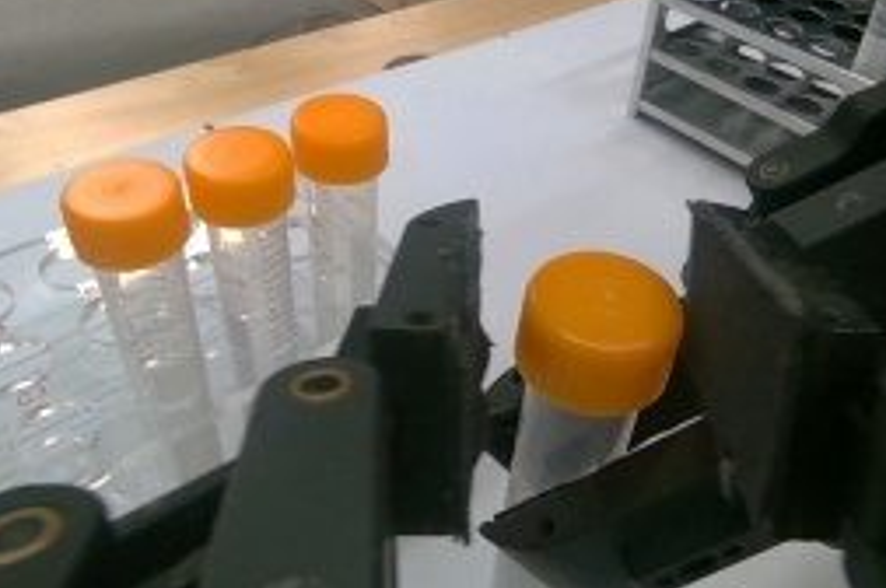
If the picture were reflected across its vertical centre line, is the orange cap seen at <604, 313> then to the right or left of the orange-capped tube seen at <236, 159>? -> Left
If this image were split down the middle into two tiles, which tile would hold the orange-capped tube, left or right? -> Left
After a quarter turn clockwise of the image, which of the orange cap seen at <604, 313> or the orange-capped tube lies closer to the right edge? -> The orange-capped tube
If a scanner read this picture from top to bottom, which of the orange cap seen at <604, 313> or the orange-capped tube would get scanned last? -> The orange cap
